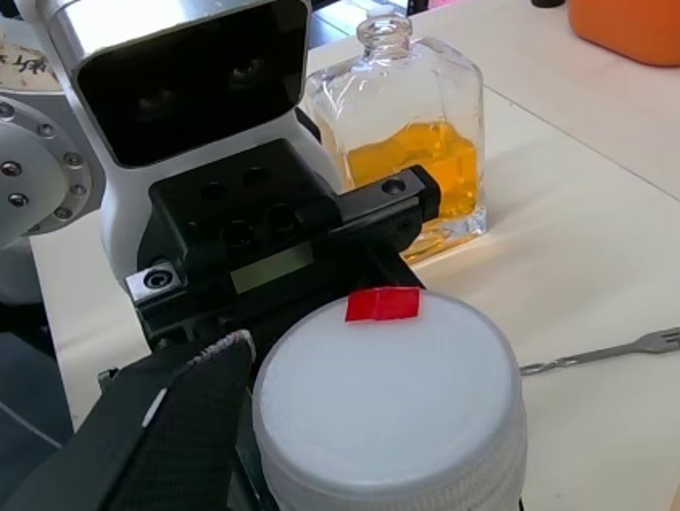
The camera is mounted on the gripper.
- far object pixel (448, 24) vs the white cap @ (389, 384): pixel (448, 24)
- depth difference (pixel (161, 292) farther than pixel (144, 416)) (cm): 6.0
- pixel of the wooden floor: not in view
